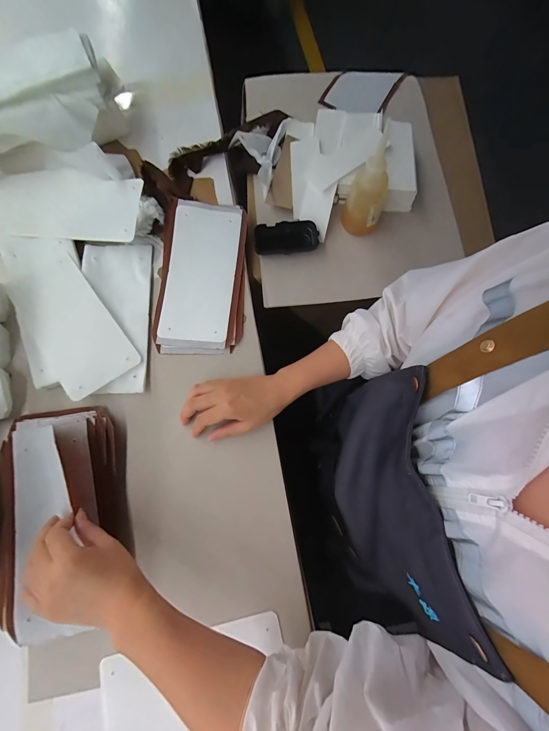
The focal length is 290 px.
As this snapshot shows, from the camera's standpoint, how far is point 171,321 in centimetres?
46.0

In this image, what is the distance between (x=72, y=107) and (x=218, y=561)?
2.360ft

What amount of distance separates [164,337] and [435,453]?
394mm

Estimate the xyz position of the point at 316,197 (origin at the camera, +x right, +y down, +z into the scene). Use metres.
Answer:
(0.073, -0.293, 0.499)

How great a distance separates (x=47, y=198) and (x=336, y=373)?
1.870ft

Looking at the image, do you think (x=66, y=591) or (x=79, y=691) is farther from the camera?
(x=79, y=691)

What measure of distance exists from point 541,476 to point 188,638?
347 millimetres

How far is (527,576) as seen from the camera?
177mm

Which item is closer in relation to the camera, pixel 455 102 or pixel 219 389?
pixel 219 389

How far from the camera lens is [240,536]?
15.79 inches

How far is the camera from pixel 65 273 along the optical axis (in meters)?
0.46

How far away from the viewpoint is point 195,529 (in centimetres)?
40.3

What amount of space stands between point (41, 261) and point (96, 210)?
0.400 ft

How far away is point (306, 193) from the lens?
507mm

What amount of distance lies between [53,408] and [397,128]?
73.5cm

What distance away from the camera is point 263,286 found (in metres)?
0.50

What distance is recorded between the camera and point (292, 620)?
0.37 meters

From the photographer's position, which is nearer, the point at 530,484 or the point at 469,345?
the point at 530,484

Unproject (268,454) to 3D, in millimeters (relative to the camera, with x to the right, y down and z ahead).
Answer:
(-9, 131, 421)

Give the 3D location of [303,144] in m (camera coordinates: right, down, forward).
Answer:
(0.053, -0.400, 0.517)

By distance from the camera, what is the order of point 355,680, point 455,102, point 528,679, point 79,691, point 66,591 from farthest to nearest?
point 455,102 → point 79,691 → point 66,591 → point 355,680 → point 528,679

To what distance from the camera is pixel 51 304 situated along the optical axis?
45.2 centimetres

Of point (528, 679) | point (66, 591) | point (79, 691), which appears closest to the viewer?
point (528, 679)
